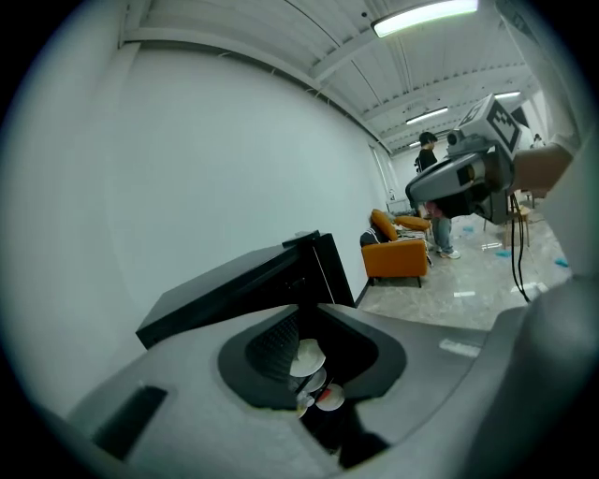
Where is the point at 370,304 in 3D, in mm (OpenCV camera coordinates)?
(709, 681, 1294)

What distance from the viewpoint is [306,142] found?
3.551 feet

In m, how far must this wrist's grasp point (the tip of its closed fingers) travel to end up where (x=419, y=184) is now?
0.18

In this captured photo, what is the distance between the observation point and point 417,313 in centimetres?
92.0

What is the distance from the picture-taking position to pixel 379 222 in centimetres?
173.5

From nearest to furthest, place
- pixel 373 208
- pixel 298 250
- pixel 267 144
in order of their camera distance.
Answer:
pixel 298 250 < pixel 267 144 < pixel 373 208

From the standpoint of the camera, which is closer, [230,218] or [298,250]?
[298,250]

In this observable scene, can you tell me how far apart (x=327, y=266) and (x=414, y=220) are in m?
2.11

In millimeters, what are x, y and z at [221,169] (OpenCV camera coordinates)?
(-388, -335, 593)

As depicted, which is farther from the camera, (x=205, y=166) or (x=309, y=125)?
(x=309, y=125)

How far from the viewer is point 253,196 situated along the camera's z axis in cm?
69.8

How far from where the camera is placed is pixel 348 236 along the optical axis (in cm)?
133.1

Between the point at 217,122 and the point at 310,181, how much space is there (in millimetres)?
731

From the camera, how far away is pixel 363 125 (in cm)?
241.9

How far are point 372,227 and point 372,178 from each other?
1.19 m

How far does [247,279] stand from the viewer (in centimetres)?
23.0

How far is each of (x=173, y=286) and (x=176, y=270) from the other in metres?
0.06

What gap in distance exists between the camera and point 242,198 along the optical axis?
2.157 feet

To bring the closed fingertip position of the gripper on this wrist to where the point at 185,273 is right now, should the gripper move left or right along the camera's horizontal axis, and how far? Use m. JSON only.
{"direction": "left", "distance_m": 0.447}

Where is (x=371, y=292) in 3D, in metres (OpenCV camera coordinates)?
(0.793, 0.613, 1.454)

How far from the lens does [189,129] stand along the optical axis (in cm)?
48.0

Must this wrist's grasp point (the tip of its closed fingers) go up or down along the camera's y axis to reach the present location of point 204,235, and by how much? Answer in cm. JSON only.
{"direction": "up", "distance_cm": 6.7}

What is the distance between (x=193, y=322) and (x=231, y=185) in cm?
63.0

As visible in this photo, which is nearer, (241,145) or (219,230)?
(219,230)

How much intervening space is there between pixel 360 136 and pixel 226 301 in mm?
3385

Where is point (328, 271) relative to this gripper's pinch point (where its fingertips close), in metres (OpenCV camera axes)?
(0.055, 0.025, 0.215)

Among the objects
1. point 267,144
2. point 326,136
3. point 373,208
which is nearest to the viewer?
point 267,144
